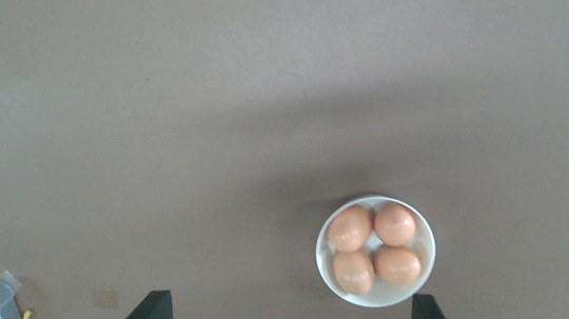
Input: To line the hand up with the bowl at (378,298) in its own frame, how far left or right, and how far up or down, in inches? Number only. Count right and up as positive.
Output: [+2.8, -4.8]
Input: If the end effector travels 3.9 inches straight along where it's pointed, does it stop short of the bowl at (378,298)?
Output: Yes
